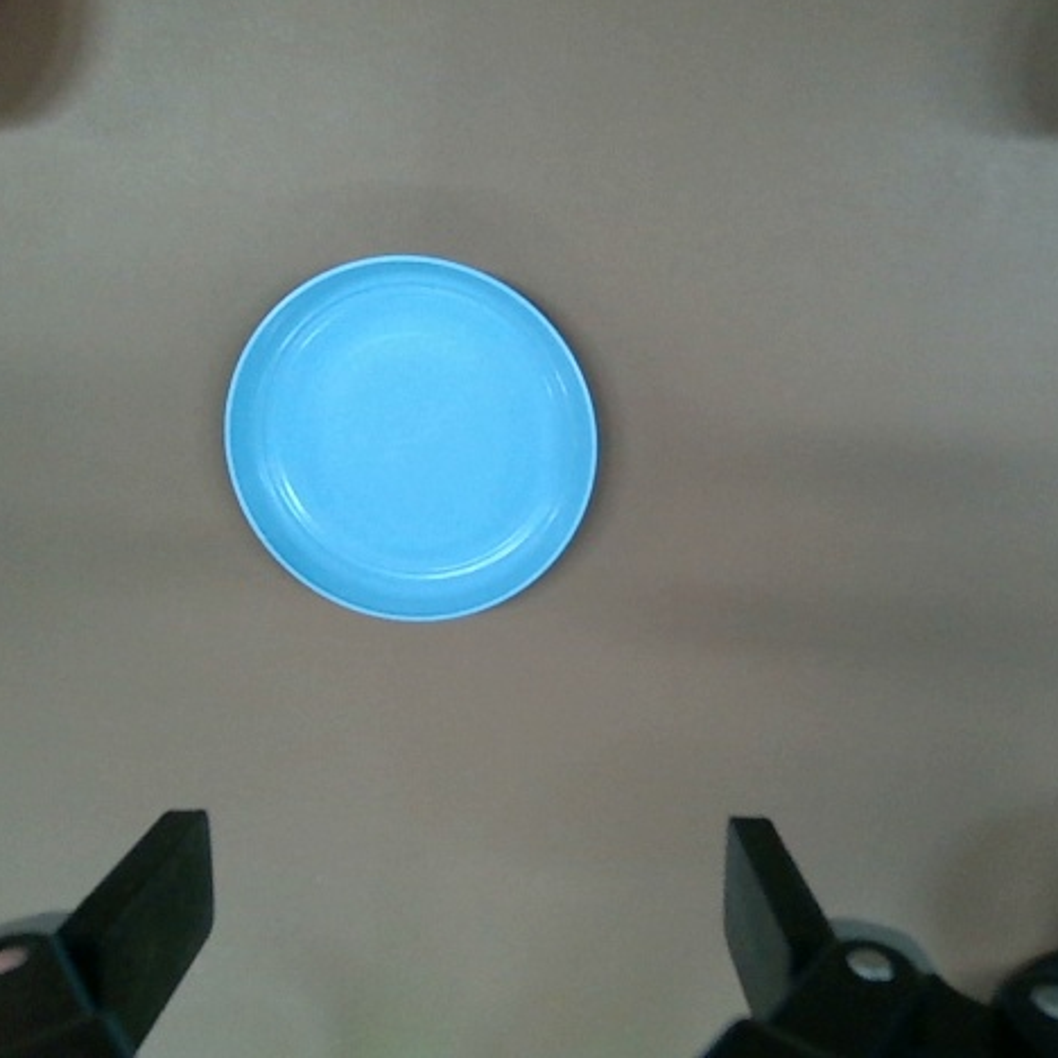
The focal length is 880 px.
Question: check: width of the blue plate seen at (x=410, y=412) < 30 centimetres? Reply YES or NO.
Answer: YES

Question: What depth would a depth sensor at the camera report for the blue plate seen at (x=410, y=412) in centimetres?
Answer: about 47.9 centimetres

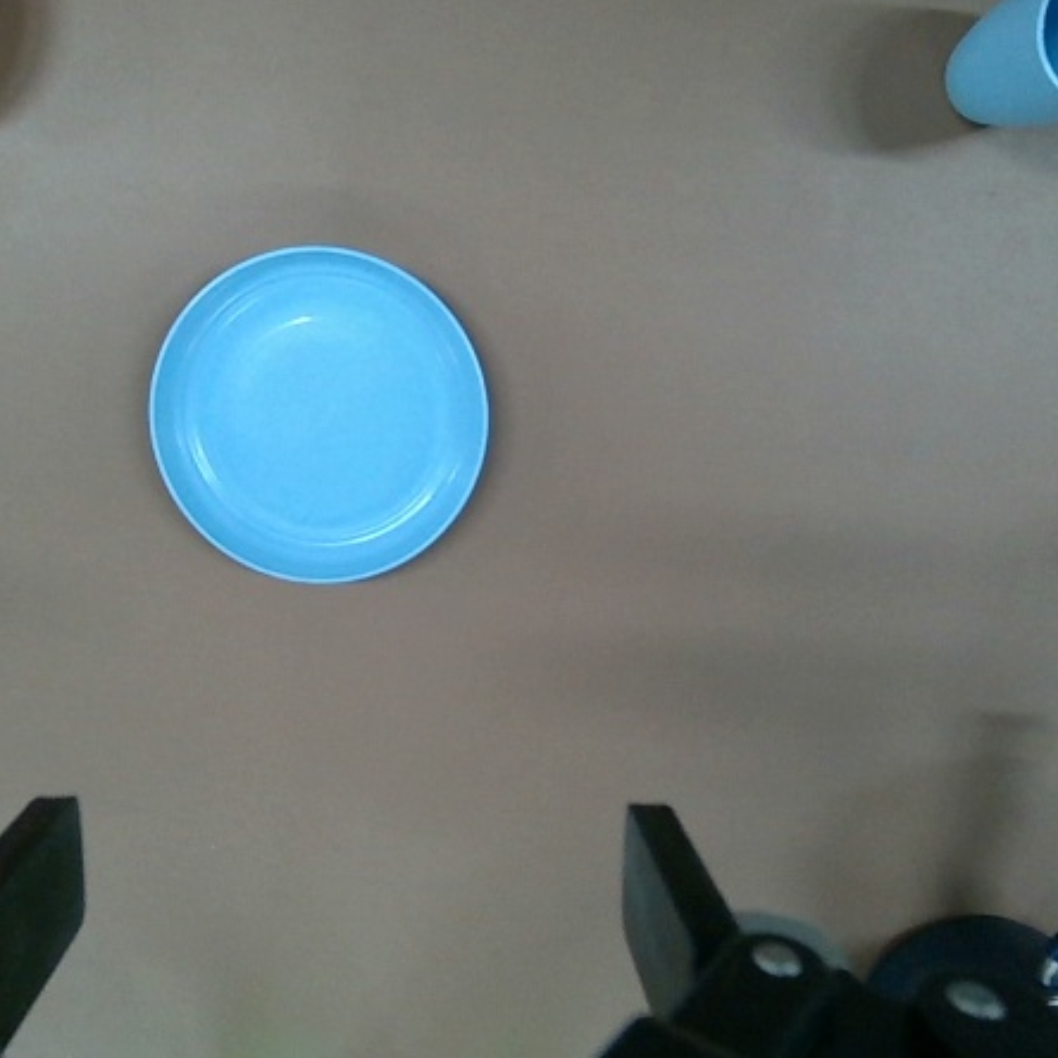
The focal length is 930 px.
Question: What depth would a depth sensor at the camera report for the blue plate seen at (x=318, y=389) in centimetres?
Answer: about 55.4 centimetres

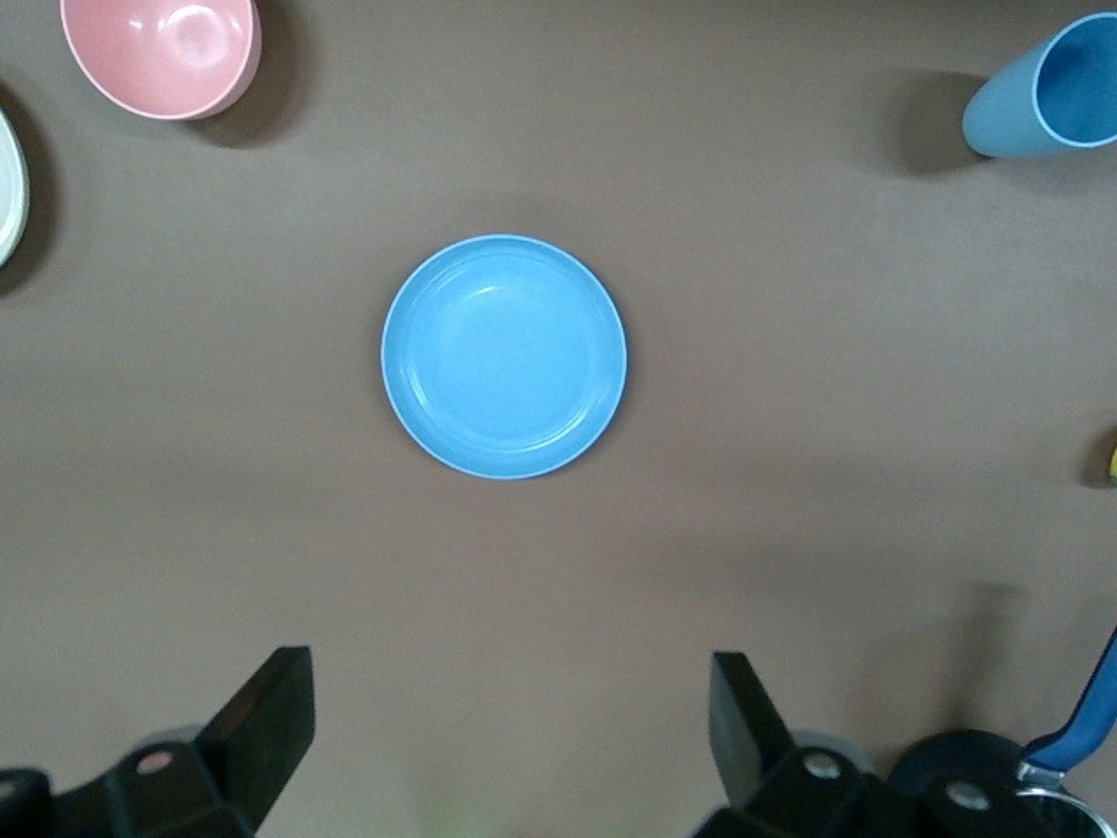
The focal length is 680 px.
Question: What depth would a depth sensor at the camera report for the blue plate seen at (x=501, y=353) in centimetres?
Answer: about 56.2 centimetres

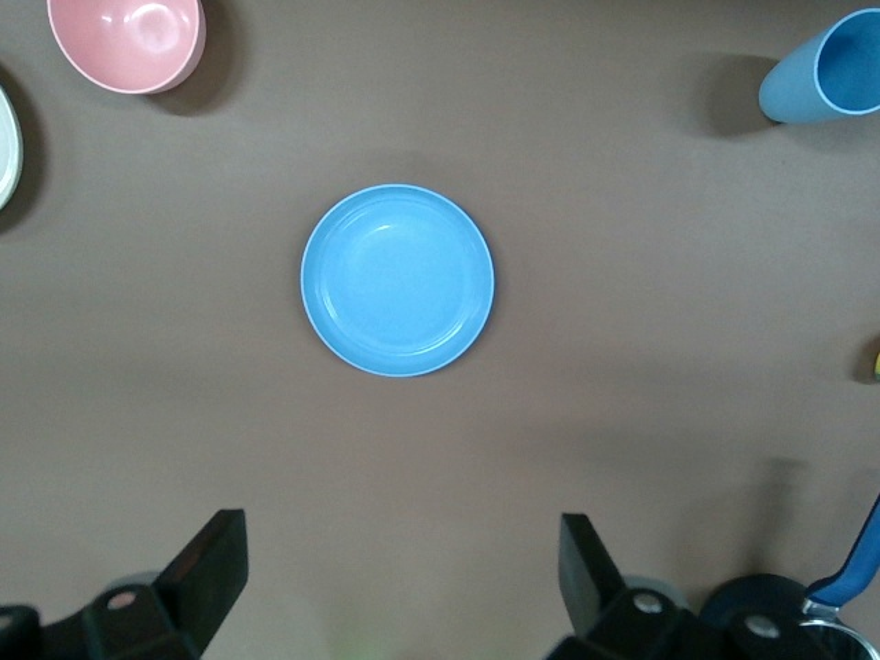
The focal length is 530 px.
Question: What depth would a depth sensor at the camera report for the blue plate seen at (x=399, y=278) in centimetres?
Answer: about 56.2 centimetres

